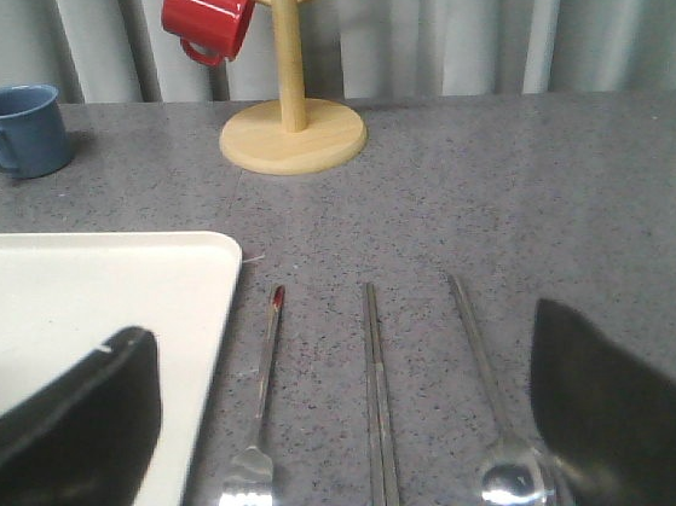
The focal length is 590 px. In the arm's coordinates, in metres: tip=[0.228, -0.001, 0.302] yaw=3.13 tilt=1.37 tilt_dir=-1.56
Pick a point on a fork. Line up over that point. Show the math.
Fork: at (248, 484)
Where the gripper would land: below the picture
Offset right in the picture ≈ -0.066 m
Offset up in the picture ≈ 0.095 m
Picture right, in the arm's axes = (cos(yaw), sin(yaw)) = (cos(3.13), sin(3.13)) = (-1.000, 0.012)
Picture up, in the arm's axes = (-sin(yaw), cos(yaw)) = (-0.012, -1.000)
Move = offset right * picture right + offset up * picture up = -0.066 * (-1.000, 0.012) + 0.095 * (-0.012, -1.000) = (0.065, -0.096) m
Goal = tip + move = (0.228, -0.001) + (0.065, -0.096) = (0.293, -0.097) m
Length of the move = sqrt(0.065^2 + (-0.096)^2) = 0.116 m
Lined up before moving (within 0.02 m)? 0.116 >= 0.02, so no
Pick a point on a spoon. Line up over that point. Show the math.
Spoon: at (516, 475)
Where the gripper would land: below the picture
Offset right in the picture ≈ 0.068 m
Offset up in the picture ≈ 0.099 m
Picture right, in the arm's axes = (cos(yaw), sin(yaw)) = (cos(3.13), sin(3.13)) = (-1.000, 0.012)
Picture up, in the arm's axes = (-sin(yaw), cos(yaw)) = (-0.012, -1.000)
Move = offset right * picture right + offset up * picture up = 0.068 * (-1.000, 0.012) + 0.099 * (-0.012, -1.000) = (-0.069, -0.098) m
Goal = tip + move = (0.228, -0.001) + (-0.069, -0.098) = (0.159, -0.099) m
Length of the move = sqrt((-0.069)^2 + (-0.098)^2) = 0.120 m
Lined up before moving (within 0.02 m)? 0.120 >= 0.02, so no
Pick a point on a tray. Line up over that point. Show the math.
Tray: at (39, 297)
Where the gripper would land: below the picture
Offset right in the picture ≈ -0.229 m
Offset up in the picture ≈ 0.233 m
Picture right, in the arm's axes = (cos(yaw), sin(yaw)) = (cos(3.13), sin(3.13)) = (-1.000, 0.012)
Picture up, in the arm's axes = (-sin(yaw), cos(yaw)) = (-0.012, -1.000)
Move = offset right * picture right + offset up * picture up = -0.229 * (-1.000, 0.012) + 0.233 * (-0.012, -1.000) = (0.226, -0.236) m
Goal = tip + move = (0.228, -0.001) + (0.226, -0.236) = (0.454, -0.237) m
Length of the move = sqrt(0.226^2 + (-0.236)^2) = 0.327 m
Lined up before moving (within 0.02 m)? 0.327 >= 0.02, so no
